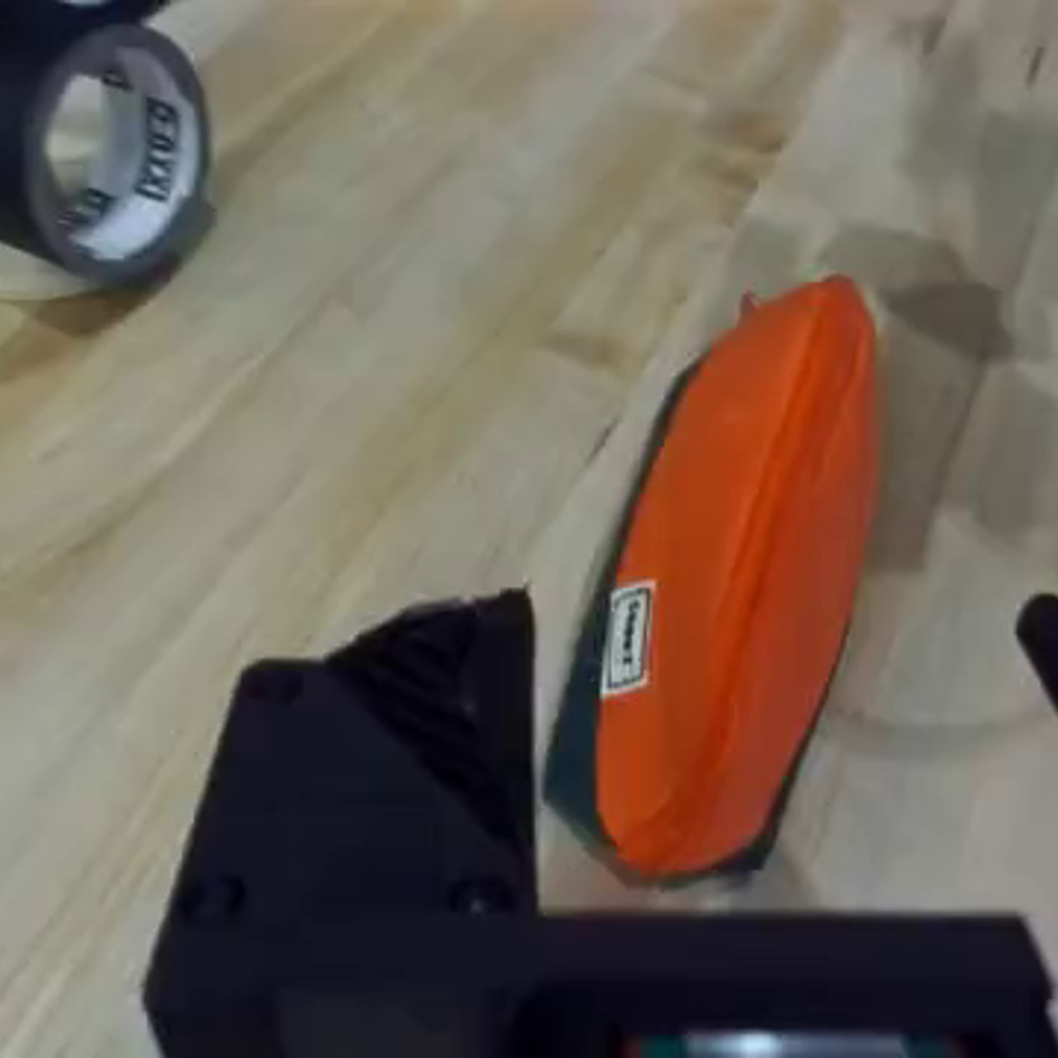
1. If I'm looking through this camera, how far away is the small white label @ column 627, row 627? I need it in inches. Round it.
13 inches.
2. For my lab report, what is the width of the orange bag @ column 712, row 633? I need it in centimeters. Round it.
8 centimeters.
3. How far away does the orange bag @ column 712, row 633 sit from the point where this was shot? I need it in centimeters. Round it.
30 centimeters.
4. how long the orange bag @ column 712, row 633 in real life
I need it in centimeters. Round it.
22 centimeters.
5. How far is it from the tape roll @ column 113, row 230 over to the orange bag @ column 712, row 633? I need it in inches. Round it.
12 inches.
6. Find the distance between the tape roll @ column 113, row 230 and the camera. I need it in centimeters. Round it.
43 centimeters.
